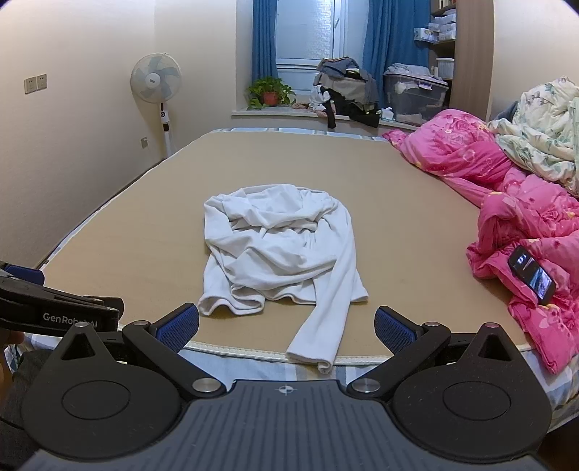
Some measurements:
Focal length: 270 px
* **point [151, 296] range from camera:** 46.3 centimeters
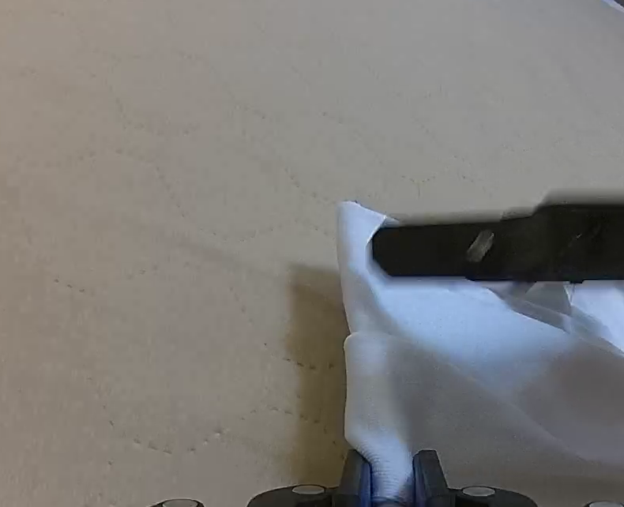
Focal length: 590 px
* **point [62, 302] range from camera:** 18.6 centimeters
